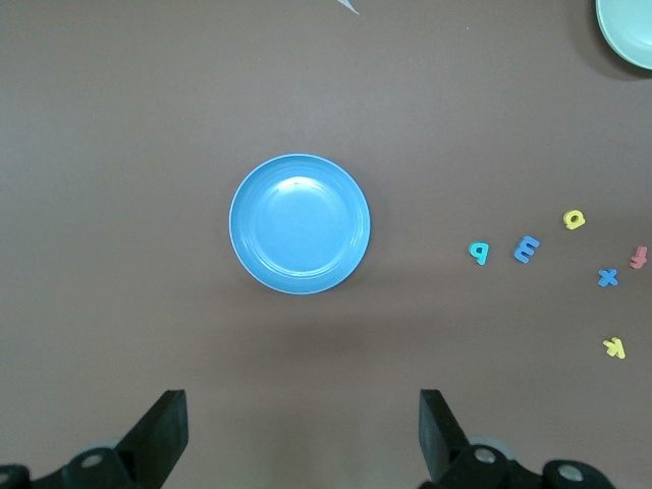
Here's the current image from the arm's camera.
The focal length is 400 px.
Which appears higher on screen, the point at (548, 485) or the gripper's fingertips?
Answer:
the gripper's fingertips
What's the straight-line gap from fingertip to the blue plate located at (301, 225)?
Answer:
around 42.0 cm
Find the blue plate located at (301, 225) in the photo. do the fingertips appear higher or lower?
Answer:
lower
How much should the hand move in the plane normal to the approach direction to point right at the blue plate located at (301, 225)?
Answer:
3.1 cm left and 6.0 cm up
